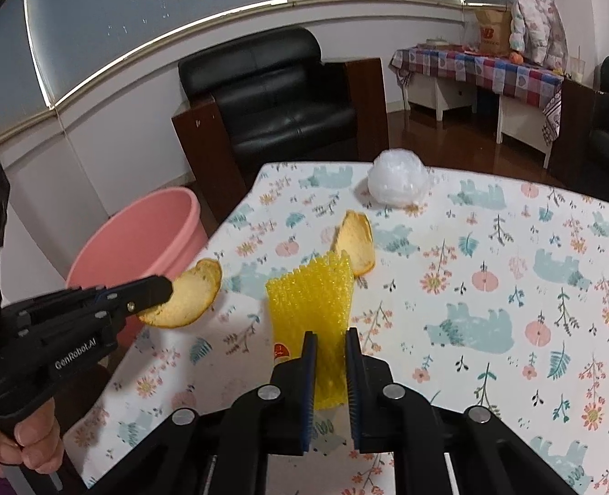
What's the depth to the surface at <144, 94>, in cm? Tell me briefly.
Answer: Seen from the camera, the surface at <144, 94> lies at a depth of 131.8 cm.
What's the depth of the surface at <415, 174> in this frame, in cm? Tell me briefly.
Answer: The estimated depth of the surface at <415, 174> from the camera is 24.1 cm.
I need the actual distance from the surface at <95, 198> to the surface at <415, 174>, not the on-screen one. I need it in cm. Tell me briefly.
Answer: Measured in 3D, the distance from the surface at <95, 198> to the surface at <415, 174> is 198.9 cm.
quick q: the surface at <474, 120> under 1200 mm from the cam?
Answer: Nope.
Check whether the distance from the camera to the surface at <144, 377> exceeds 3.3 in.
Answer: Yep.
